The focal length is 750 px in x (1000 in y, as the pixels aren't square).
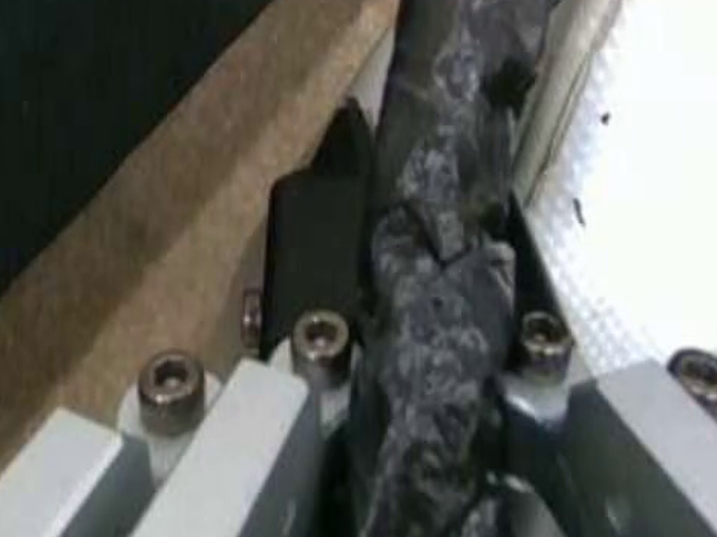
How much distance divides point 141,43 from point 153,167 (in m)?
0.23

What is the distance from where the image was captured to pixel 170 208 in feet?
1.41

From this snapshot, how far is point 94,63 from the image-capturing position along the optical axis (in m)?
0.19

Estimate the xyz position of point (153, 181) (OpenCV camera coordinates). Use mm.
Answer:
(-120, -38, 431)

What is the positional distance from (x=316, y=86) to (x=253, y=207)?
8.8 cm

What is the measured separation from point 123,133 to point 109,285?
7.25 inches

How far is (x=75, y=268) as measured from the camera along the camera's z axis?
40.0 centimetres

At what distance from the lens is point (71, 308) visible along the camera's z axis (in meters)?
0.39

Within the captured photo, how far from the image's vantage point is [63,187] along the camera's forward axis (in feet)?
0.71

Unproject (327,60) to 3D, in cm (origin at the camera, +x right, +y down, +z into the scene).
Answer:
(-2.2, -10.8, 50.9)

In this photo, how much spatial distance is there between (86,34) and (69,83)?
12 mm

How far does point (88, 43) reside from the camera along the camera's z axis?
0.614 ft

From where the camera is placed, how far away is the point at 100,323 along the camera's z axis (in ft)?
1.29

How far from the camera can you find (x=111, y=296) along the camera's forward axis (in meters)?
0.40

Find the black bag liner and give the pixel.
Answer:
[468,71]
